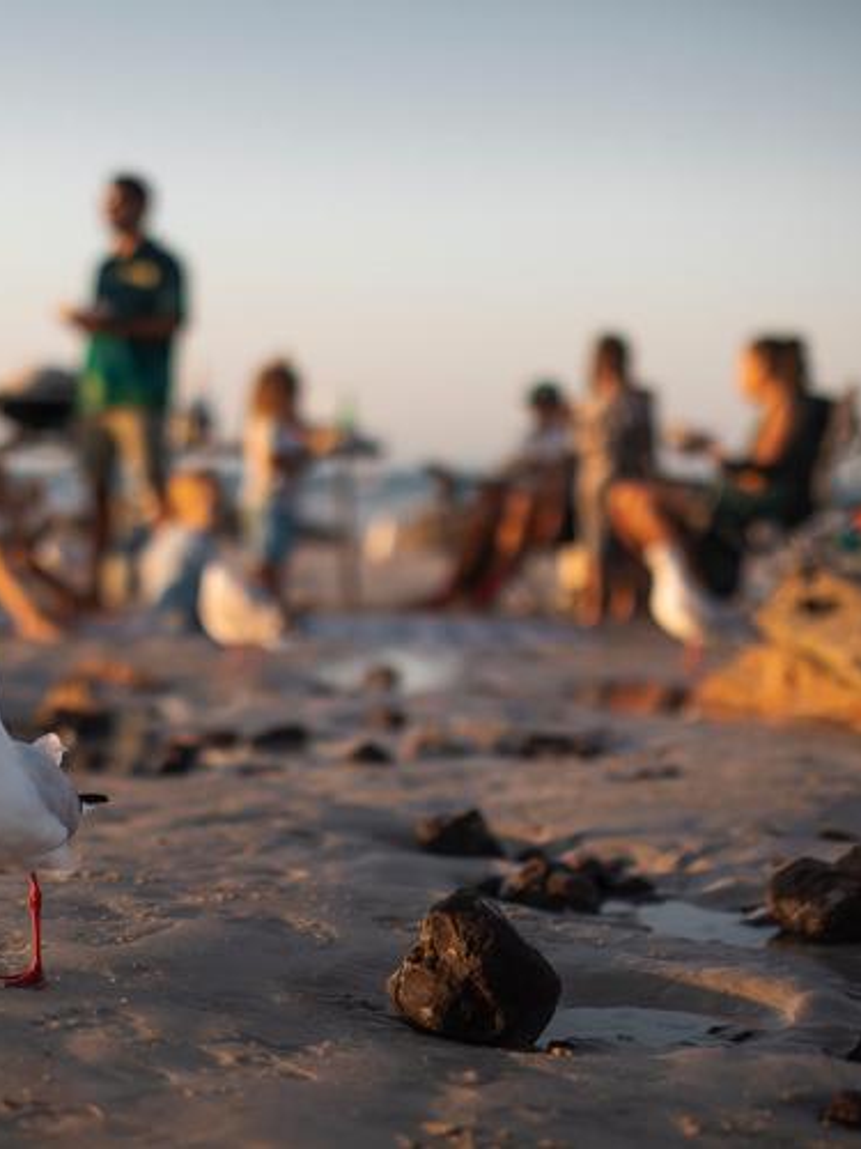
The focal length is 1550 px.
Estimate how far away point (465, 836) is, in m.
5.453
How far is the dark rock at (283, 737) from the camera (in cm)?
754.7
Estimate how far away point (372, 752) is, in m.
7.090
